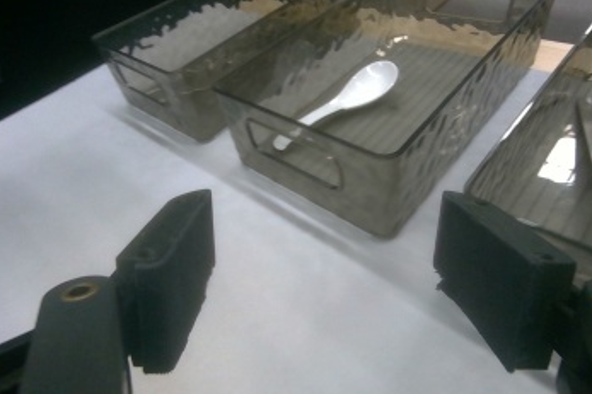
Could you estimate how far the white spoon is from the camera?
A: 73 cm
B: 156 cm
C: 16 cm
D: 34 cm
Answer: D
